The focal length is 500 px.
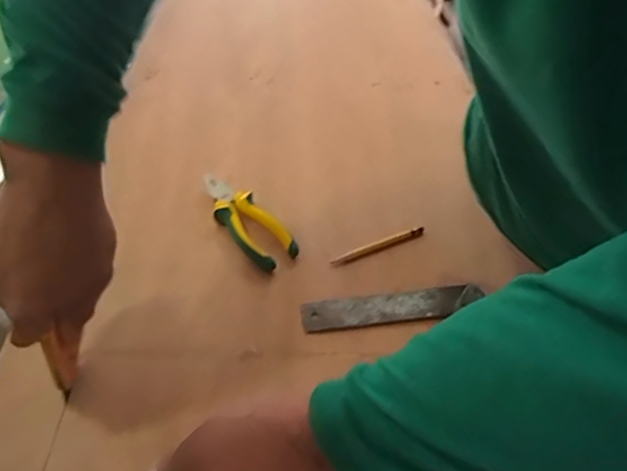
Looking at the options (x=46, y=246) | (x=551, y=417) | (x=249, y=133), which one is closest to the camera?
(x=551, y=417)

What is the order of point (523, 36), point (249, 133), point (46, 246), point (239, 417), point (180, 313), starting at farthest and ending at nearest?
point (249, 133), point (180, 313), point (239, 417), point (46, 246), point (523, 36)

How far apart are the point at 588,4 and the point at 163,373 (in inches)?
16.08

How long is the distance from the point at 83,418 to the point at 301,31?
2.631 ft

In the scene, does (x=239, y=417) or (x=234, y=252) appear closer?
(x=239, y=417)

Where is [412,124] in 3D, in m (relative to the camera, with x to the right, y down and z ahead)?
(0.153, -0.171, 0.778)

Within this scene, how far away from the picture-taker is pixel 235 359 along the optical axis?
1.500 ft

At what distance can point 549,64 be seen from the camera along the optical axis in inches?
9.13

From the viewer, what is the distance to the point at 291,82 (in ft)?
2.695

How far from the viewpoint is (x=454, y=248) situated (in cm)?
57.2

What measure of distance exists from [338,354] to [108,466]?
21.0 centimetres

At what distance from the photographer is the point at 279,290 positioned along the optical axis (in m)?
0.518

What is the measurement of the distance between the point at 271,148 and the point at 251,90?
14.2cm

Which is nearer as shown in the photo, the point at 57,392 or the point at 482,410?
the point at 482,410

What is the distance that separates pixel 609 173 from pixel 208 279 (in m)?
0.385

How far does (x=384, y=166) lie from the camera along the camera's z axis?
69.4cm

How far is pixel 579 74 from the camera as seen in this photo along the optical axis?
22.0 centimetres

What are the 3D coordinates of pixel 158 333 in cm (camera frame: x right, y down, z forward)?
(-14.7, 9.3, 47.9)

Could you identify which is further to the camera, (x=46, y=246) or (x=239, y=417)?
(x=239, y=417)

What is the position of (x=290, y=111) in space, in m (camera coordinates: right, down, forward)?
(-0.035, -0.187, 0.755)

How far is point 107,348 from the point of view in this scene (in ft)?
1.515

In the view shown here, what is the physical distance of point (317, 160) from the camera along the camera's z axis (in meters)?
0.687

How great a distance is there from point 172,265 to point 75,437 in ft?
0.629
